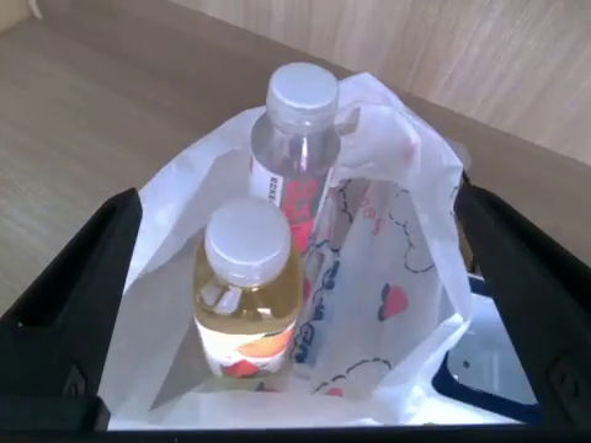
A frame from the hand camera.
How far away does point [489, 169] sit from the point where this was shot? Roughly 0.451 m.
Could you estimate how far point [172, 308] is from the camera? Roughly 0.291 m.
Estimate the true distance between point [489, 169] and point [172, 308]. Roughly 0.360 m.
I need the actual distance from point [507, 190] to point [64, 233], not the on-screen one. Roughly 0.437 m.
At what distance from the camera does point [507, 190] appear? Roughly 0.441 m.
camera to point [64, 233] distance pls Roughly 0.327 m.
